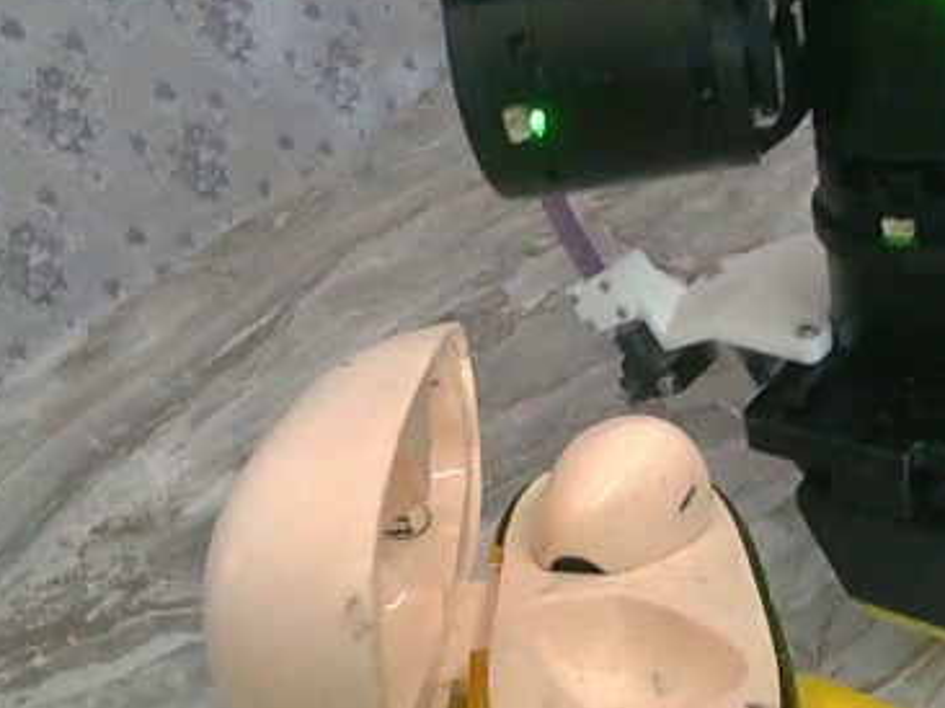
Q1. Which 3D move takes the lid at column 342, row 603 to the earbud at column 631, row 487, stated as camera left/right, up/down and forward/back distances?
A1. 17 mm to the right / 3 mm up / 28 mm forward

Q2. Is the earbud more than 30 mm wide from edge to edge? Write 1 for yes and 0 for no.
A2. 0

